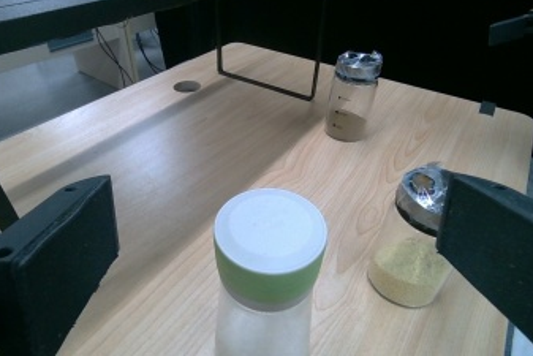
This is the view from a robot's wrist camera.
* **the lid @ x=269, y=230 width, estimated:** 6 cm
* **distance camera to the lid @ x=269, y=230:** 20 cm
